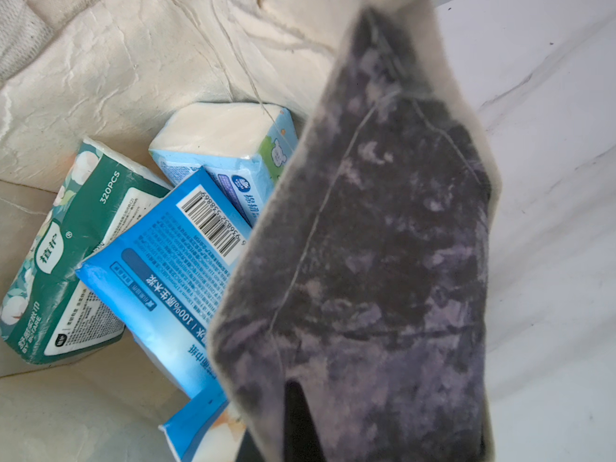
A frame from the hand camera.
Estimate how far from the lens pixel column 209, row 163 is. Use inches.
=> 7.2
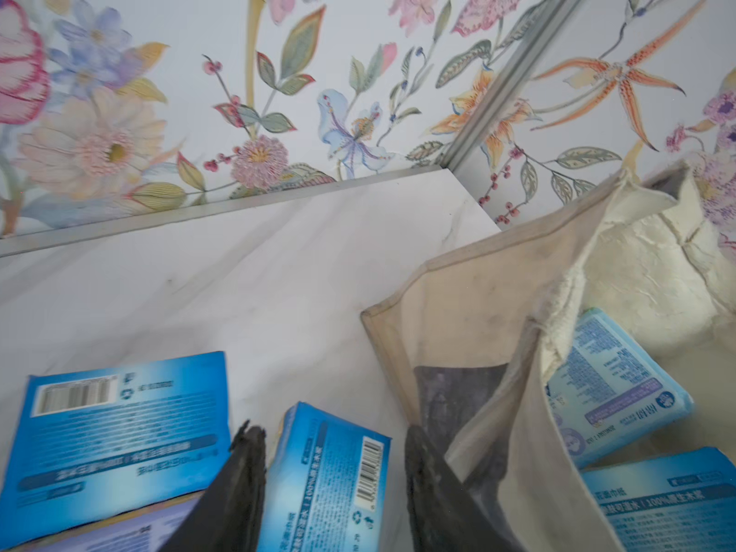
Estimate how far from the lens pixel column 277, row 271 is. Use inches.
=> 15.5
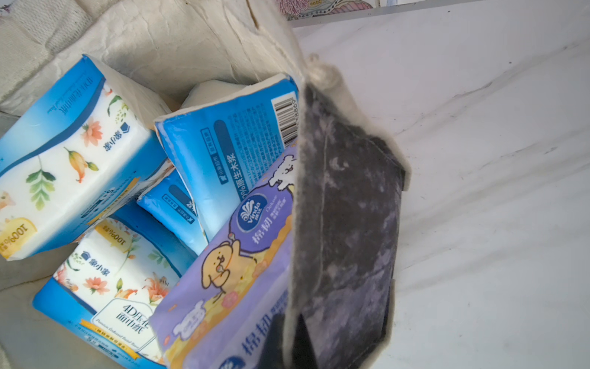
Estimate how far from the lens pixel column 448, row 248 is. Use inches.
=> 12.6
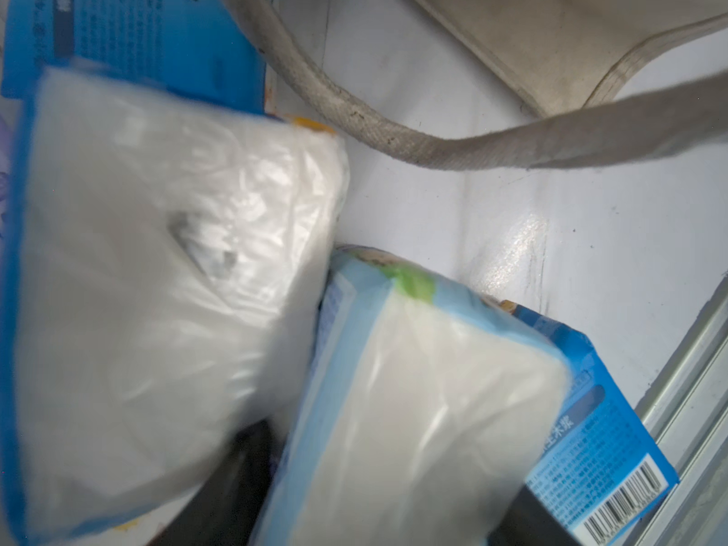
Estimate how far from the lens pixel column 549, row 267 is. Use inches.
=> 7.7
